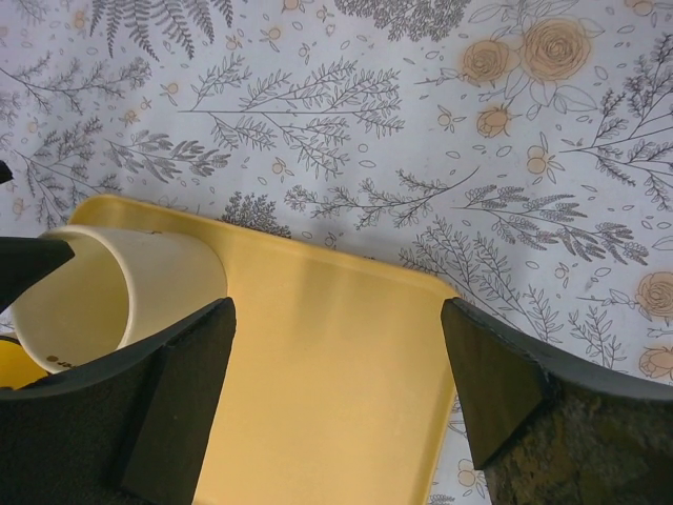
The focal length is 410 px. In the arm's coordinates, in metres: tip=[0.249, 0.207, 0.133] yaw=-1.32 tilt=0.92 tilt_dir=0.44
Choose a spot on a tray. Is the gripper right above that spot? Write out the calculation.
Tray: at (338, 397)
Where the gripper would land: (385, 289)
Gap right in the image ≈ -0.033 m
Gap up in the image ≈ -0.073 m
Image right, in the arm's axes = (cos(yaw), sin(yaw)) = (cos(-1.32), sin(-1.32)) = (0.248, -0.969)
Image up, in the arm's axes = (-sin(yaw), cos(yaw)) = (0.969, 0.248)
Move = gap right · image right + gap up · image up = -0.033 · (0.248, -0.969) + (-0.073) · (0.969, 0.248) = (-0.079, 0.014) m
New position = tip + move = (0.249, 0.207) + (-0.079, 0.014) = (0.170, 0.221) m
Length of the move = √((-0.079)² + 0.014²) = 0.080 m
Lined up (within 0.02 m)? 0.080 ≥ 0.02, so no
